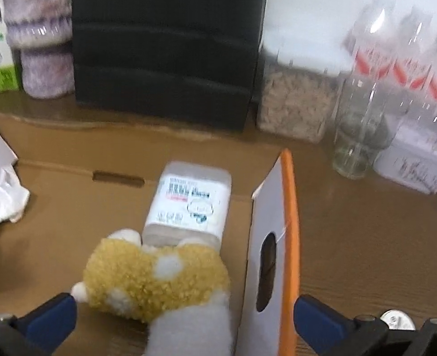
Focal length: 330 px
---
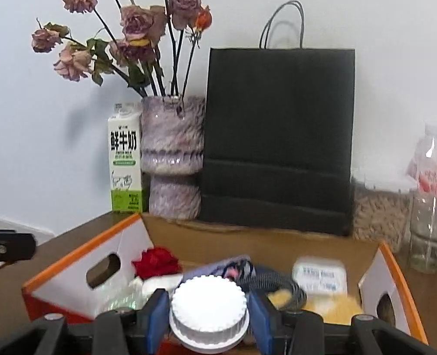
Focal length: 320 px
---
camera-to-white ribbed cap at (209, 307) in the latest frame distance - 5.2 inches.
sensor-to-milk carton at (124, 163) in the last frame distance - 25.7 inches.
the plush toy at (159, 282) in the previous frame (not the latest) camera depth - 8.0 inches.
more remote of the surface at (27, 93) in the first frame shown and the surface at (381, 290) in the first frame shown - The surface at (27, 93) in the first frame shown.
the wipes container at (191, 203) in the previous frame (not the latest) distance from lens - 10.7 inches.
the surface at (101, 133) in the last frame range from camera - 31.0 inches.
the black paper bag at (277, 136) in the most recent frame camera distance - 20.4 inches.
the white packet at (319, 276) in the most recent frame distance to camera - 12.8 inches.
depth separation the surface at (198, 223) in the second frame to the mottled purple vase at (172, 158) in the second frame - 6.3 inches.
